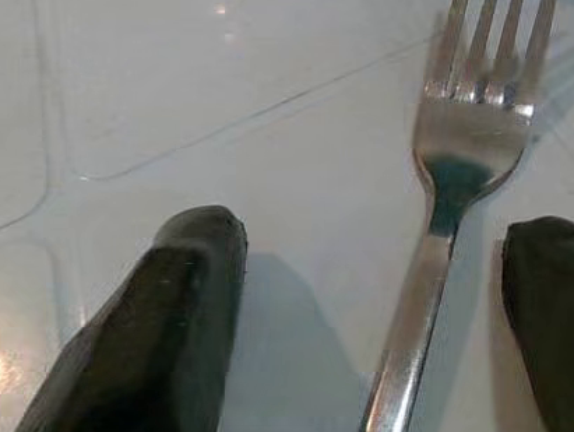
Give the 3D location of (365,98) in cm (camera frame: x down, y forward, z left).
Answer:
(-2.7, 12.8, -1.8)

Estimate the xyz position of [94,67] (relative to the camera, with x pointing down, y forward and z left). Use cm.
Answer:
(-3.8, 14.5, 4.9)

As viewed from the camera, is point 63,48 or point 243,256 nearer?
point 243,256

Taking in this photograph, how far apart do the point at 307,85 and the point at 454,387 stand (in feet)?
0.249

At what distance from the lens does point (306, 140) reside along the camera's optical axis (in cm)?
12.3

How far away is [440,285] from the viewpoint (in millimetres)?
98

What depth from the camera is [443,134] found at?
4.56 inches

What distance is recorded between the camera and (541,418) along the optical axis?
0.085m

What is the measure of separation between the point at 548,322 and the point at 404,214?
0.112 feet

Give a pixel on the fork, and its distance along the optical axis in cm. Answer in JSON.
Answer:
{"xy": [460, 144], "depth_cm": 11.4}

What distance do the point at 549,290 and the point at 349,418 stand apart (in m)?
0.037

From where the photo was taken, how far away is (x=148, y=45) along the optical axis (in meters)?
0.148

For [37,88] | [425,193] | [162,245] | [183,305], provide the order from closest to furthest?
[183,305] → [162,245] → [425,193] → [37,88]

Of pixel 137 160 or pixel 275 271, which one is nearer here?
pixel 275 271

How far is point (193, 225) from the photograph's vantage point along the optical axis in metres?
0.100

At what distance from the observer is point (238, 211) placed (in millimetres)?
114

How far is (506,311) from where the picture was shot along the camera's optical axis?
9.7 cm
